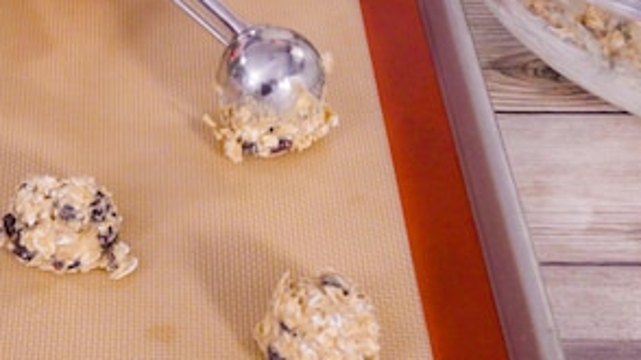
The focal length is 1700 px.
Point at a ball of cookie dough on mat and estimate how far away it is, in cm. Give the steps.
Position in the image: (64, 228)
Edges: (7, 210), (129, 247)
Size in the image = √((129 − 7)² + (247 − 210)²) = 127 px
Real size ≈ 5.1 cm
Distance from the camera = focal length × real size / size in the image = 1700 × 5.1 / 127 = 68.3 cm
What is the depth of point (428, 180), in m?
0.719
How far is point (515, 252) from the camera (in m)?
0.673
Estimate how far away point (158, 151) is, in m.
0.730
